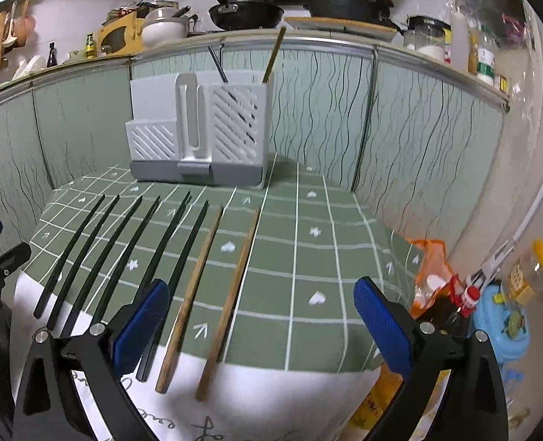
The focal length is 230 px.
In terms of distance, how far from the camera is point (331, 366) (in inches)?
5.85

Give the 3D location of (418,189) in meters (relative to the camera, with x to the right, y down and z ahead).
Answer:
(0.431, -0.088, 0.565)

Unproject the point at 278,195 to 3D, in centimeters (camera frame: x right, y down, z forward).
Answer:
(1.1, -3.8, 34.9)

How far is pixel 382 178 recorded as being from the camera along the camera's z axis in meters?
0.591

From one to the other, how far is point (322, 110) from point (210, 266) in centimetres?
52.7

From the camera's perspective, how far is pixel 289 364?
149mm

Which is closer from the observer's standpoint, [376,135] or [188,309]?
[188,309]

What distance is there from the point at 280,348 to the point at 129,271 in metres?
0.166

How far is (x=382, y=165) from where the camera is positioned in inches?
22.52

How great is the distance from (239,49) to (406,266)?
68.2 cm

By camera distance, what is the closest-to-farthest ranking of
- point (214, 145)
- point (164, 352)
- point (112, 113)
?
point (164, 352)
point (214, 145)
point (112, 113)

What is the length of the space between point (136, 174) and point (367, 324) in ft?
1.300

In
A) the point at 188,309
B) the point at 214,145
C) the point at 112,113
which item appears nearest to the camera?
the point at 188,309

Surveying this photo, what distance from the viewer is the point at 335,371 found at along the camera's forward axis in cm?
14.7

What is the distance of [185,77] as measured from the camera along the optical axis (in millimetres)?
282

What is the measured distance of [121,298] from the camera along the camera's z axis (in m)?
0.174

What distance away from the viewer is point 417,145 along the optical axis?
1.651 feet

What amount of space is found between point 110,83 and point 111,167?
1.771ft

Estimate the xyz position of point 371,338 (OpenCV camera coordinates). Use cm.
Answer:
(9.6, 11.1, 18.2)

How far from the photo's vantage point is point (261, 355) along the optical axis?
15.4 cm

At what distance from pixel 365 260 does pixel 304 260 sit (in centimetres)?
7.1

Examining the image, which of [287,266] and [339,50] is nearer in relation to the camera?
[287,266]
